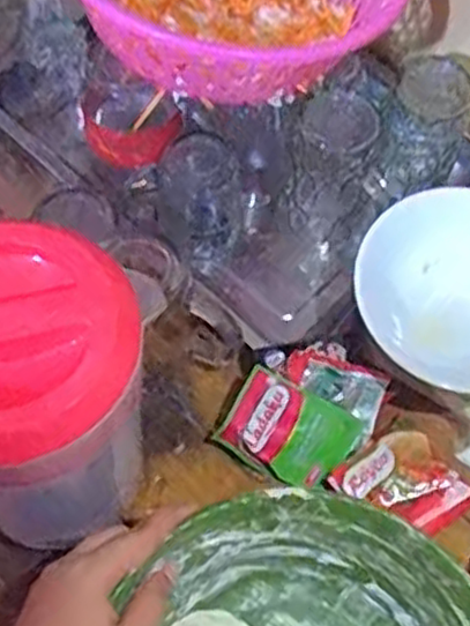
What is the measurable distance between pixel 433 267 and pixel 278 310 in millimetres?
129

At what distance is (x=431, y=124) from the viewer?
592mm

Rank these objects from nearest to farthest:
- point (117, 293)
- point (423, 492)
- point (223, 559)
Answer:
1. point (117, 293)
2. point (223, 559)
3. point (423, 492)

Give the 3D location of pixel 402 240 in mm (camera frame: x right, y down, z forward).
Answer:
(124, -53, 586)

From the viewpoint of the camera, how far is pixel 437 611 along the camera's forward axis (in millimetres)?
485

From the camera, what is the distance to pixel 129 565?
44.6 cm

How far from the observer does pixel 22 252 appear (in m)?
0.400

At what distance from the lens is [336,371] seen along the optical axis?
57.9cm

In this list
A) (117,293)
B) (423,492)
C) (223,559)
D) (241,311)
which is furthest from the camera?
(241,311)

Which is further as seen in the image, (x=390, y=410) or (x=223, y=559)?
(x=390, y=410)

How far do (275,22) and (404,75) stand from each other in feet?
0.354

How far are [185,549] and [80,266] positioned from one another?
0.613 ft

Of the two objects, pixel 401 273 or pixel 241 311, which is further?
pixel 241 311

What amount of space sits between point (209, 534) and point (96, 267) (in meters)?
0.184

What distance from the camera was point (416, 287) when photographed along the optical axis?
58.1 cm

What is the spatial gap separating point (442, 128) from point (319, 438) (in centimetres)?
25.1

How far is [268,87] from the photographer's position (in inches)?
22.45

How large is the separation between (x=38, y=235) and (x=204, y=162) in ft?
0.817

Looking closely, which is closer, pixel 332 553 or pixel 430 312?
pixel 332 553

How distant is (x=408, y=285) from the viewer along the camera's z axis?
0.578 meters

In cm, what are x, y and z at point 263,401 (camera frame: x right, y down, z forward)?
(2.1, 6.3, 57.0)

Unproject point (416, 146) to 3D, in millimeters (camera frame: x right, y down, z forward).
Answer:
(137, -126, 596)

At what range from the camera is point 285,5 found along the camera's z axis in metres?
0.629
